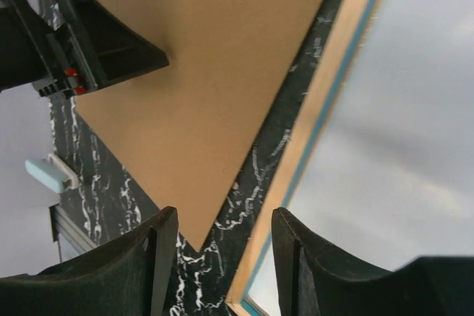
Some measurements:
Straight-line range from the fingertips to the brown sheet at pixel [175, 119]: 20.7 cm.
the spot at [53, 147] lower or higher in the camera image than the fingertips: Higher.
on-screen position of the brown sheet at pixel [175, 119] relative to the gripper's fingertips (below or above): Above.
